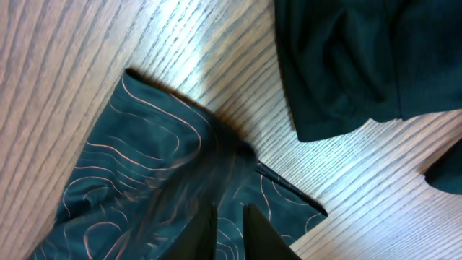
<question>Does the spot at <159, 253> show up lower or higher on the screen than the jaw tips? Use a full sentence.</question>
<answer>In the image, the spot at <159, 253> appears lower than the jaw tips.</answer>
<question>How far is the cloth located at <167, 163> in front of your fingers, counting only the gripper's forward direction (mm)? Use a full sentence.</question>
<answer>The remaining forward travel before the fingers are even with the cloth located at <167, 163> is 100 mm.</answer>
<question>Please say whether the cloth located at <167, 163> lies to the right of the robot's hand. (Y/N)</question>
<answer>N.</answer>
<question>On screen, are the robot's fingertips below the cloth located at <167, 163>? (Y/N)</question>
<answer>Y.</answer>
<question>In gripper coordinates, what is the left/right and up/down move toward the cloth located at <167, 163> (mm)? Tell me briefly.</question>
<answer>Shift 54 mm to the left and 40 mm down.</answer>
